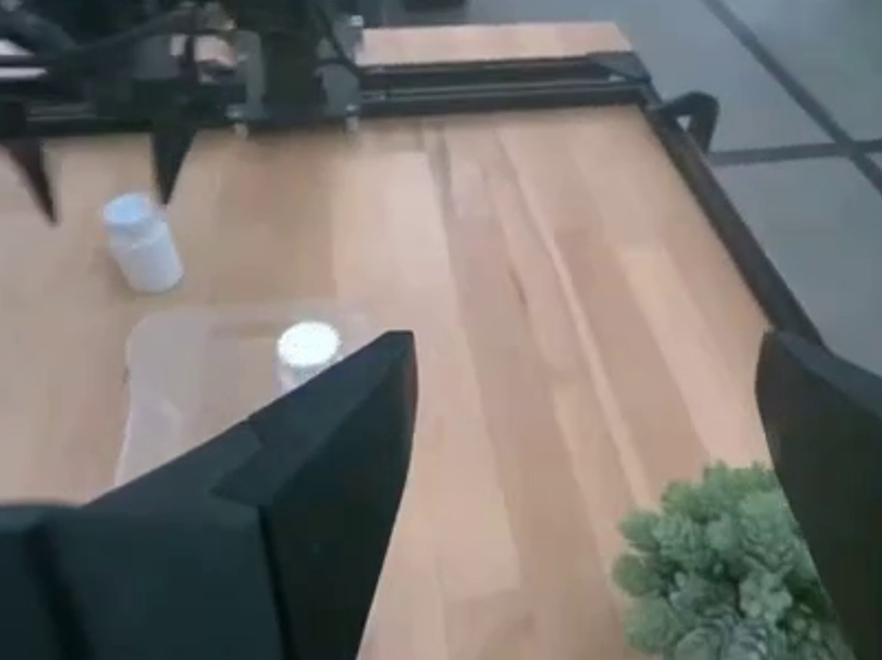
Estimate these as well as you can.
Query: If the plant is going to bump into the bottle at (139,234) by moving sideways, it has to move which way in the picture, right or left?
Result: Left.
Query: If the bottle at (139,234) were slid straight up to the top edge of the photo, would it still be in the right half?
Result: No.
Query: Turn the image a quarter turn anticlockwise: which of the bottle at (139,234) or the plant is then nearer the left-hand edge?
Result: The bottle.
Query: Using a depth slice that isolates whichever of the bottle at (139,234) and the plant is nearer, would the slice exclude the plant?
Result: No.
Query: After a quarter turn to the left, which edge would the plant be closer to, the bottom or top?
Result: Top.
Query: Treating the image as a 2D array with row 0 at the bottom, is the bottle at (139,234) in a higher-numbered row than the plant?
Result: Yes.
